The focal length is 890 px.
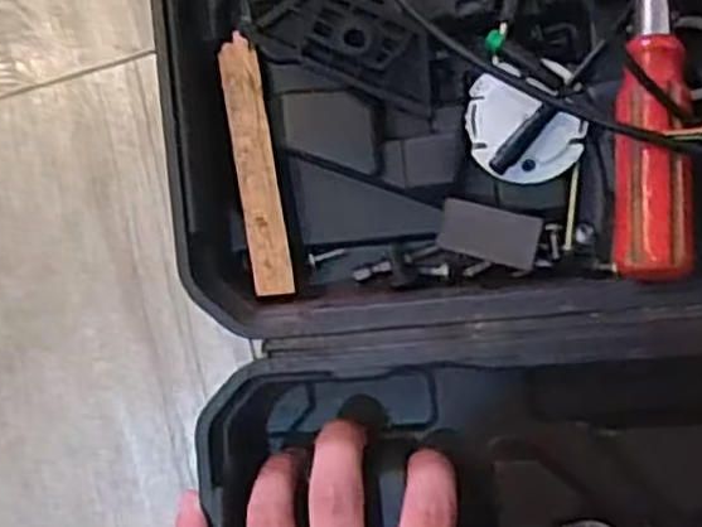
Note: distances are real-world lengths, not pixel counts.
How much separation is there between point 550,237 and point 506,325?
0.163 feet

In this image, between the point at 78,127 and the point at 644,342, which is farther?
the point at 78,127

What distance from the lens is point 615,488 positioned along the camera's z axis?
1.201 feet

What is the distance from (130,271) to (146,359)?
4.1 centimetres

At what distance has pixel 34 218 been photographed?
40.7 centimetres

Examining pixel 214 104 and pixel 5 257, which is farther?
pixel 5 257

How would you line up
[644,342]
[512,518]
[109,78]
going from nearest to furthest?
[644,342] → [512,518] → [109,78]

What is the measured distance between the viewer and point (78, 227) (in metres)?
0.405

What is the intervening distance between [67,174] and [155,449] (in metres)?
0.132

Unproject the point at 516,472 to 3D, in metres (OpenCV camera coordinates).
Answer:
(0.066, 0.084, 0.362)

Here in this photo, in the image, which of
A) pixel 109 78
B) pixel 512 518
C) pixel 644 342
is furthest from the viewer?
pixel 109 78

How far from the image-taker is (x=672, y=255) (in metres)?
0.306

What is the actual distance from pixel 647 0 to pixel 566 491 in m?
0.191

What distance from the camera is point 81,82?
0.403 m

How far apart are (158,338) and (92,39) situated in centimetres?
13.9

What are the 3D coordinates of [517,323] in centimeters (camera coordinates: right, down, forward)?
(6.1, 2.2, 33.4)

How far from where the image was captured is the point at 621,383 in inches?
14.28

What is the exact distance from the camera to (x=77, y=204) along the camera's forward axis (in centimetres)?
40.4

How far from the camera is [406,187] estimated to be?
361 mm

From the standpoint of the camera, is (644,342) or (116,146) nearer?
(644,342)

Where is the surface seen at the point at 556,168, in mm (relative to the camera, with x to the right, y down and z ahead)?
(81, -37, 356)

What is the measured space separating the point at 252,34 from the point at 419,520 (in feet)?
0.659

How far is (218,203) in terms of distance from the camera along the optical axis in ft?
1.204
